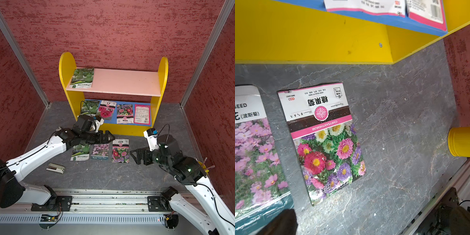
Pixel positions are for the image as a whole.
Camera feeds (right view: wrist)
Horizontally, the mixed-flower seed packet at pixel (327, 143) is offset from the gripper to the left.
